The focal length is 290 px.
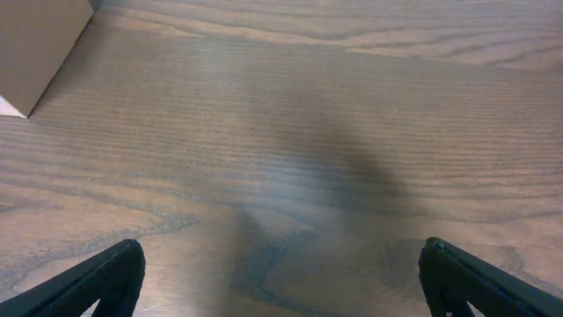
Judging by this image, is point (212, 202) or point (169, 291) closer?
point (169, 291)

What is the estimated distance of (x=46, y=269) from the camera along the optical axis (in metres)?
0.166

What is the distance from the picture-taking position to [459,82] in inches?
10.58

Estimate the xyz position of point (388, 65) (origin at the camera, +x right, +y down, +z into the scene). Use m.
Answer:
(0.105, -0.088, 0.273)

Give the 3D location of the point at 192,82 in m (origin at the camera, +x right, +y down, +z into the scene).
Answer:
(-0.075, -0.065, 0.245)

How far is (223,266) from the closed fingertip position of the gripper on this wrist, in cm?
9.2

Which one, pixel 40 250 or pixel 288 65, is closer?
pixel 40 250

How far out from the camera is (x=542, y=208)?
0.684 feet

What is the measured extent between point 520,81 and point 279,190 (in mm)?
265

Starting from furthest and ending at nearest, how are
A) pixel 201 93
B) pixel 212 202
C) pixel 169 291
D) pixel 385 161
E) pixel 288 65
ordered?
1. pixel 288 65
2. pixel 201 93
3. pixel 385 161
4. pixel 212 202
5. pixel 169 291

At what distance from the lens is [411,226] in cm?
19.5

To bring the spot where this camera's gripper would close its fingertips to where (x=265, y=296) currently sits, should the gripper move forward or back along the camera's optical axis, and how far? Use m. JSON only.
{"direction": "forward", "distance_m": 0.073}

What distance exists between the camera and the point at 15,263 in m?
0.167

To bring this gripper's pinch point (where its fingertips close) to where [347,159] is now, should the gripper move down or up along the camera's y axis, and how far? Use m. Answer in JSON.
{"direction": "up", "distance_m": 0.033}

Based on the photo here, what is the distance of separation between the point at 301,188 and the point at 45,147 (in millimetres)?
188

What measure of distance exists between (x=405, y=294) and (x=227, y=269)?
0.360 ft

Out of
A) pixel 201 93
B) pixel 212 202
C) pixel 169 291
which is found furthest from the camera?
pixel 201 93

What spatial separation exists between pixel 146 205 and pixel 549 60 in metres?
0.405

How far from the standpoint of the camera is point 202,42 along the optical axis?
0.271 meters

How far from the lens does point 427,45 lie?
292 millimetres

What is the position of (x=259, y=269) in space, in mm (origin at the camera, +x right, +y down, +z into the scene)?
(-12, 69, 175)

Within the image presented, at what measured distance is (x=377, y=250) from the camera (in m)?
0.185

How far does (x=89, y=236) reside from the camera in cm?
17.7

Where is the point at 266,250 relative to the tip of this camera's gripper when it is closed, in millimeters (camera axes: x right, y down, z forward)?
(-8, 24, 86)

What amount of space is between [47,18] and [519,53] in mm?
445

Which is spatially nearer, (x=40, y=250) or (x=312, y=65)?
(x=40, y=250)

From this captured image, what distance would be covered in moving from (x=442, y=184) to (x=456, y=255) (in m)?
0.154
